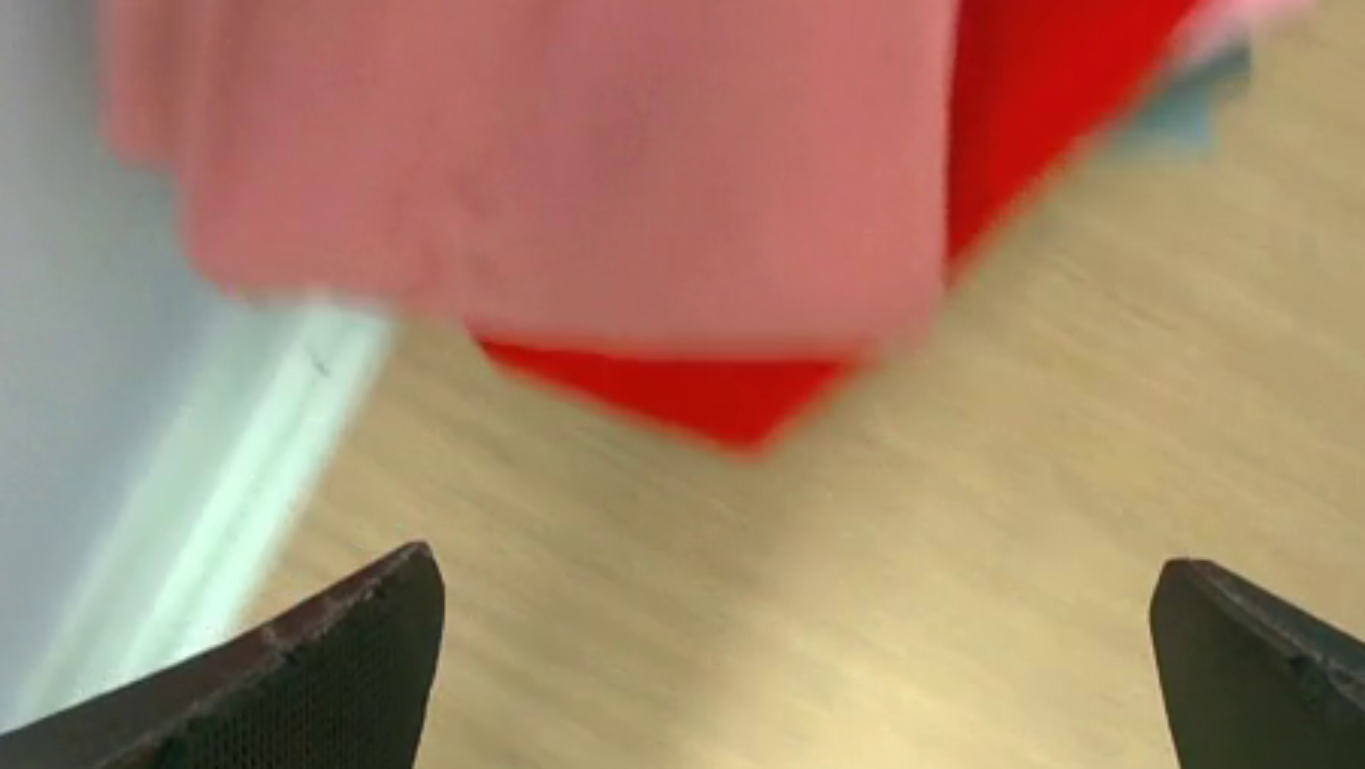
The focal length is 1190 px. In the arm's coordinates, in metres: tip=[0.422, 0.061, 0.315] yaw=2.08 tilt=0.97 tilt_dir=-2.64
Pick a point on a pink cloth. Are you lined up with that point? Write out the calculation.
Pink cloth: pixel (534, 16)
Where the gripper would land if it went straight down: (799, 556)
Error right in the image ~ -0.072 m
Error up in the image ~ 0.142 m
Image right, in the arm's axes = (cos(yaw), sin(yaw)) = (cos(2.08), sin(2.08)) = (-0.487, 0.873)
Image up, in the arm's axes = (-sin(yaw), cos(yaw)) = (-0.873, -0.487)
Move = error right * image right + error up * image up = -0.072 * (-0.487, 0.873) + 0.142 * (-0.873, -0.487) = (-0.089, -0.132) m
Goal = tip + move = (0.422, 0.061) + (-0.089, -0.132) = (0.333, -0.071) m
Distance to move = sqrt((-0.089)**2 + (-0.132)**2) = 0.159 m
Lined up (within 0.02 m)? 0.159 >= 0.02, so no
